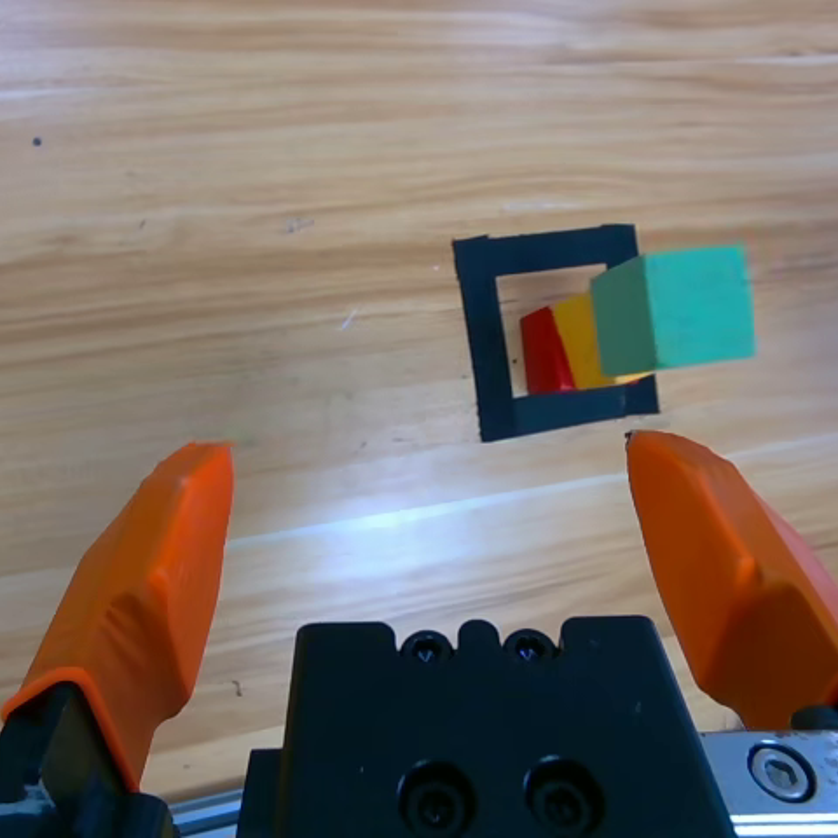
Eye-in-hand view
Measured side to side, is the green cube near (673, 309) larger than 1 inch? True or false?
true
What's the distance between the green cube near (673, 309) and the matte yellow cube near (575, 318), in inches?
2.5 inches
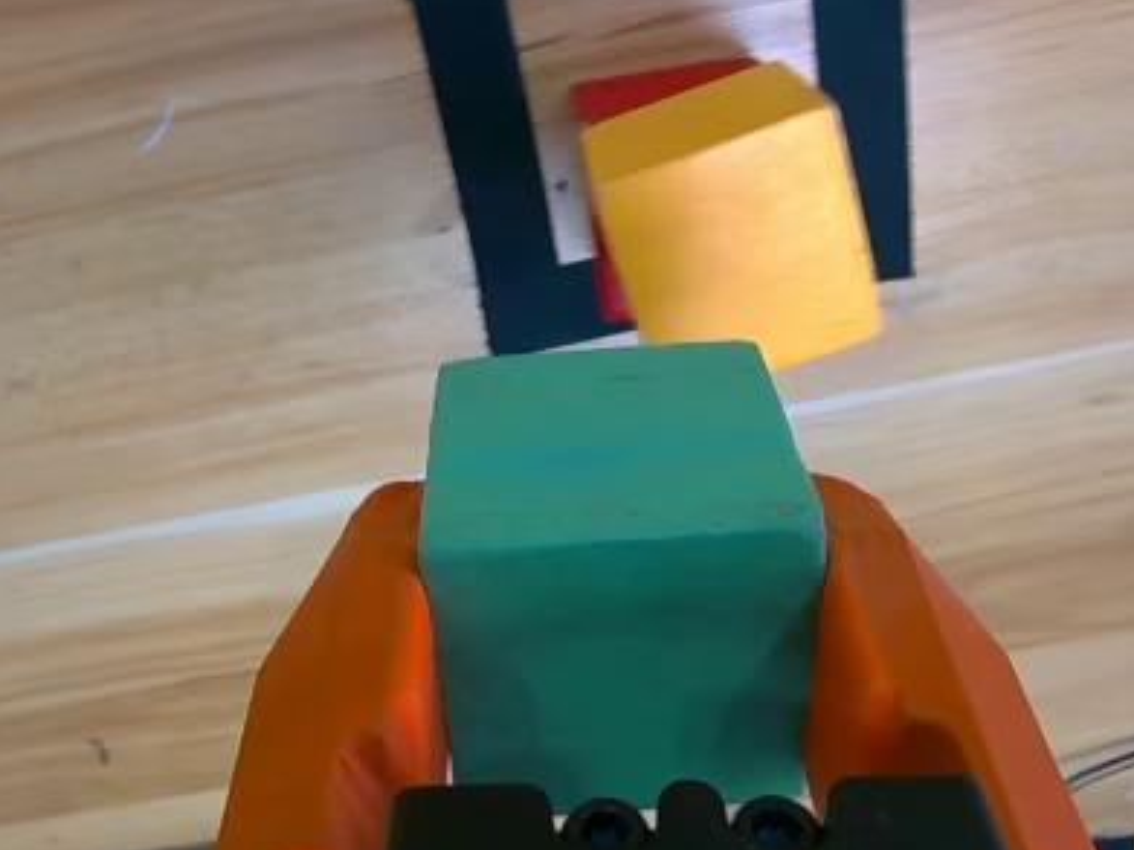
Measured side to side, is the yellow cube near (723, 184) larger than 0.66 inches? True or false?
true
What's the distance between the green cube near (625, 549) and the yellow cube near (723, 184), in inches?
3.3 inches
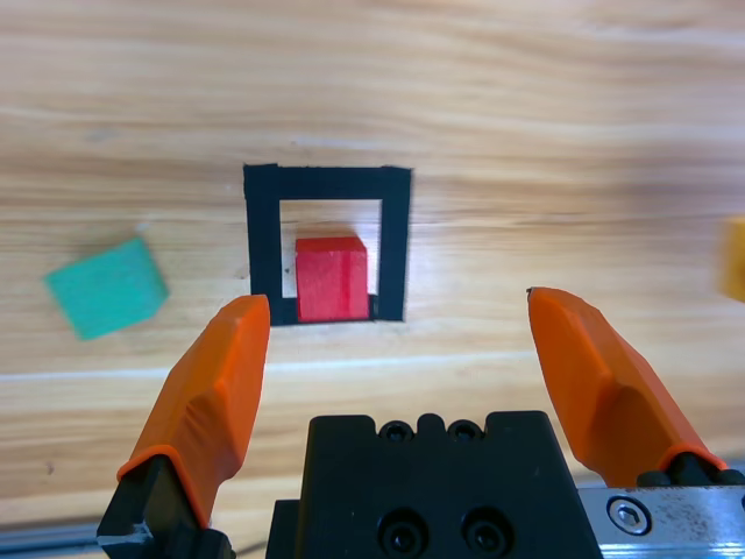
Measured side to side, is the red cube near (330, 264) larger than 3.6 inches? True or false?
false
What's the distance between the green cube near (112, 290) and the red cube near (330, 264), in inches?
4.5 inches
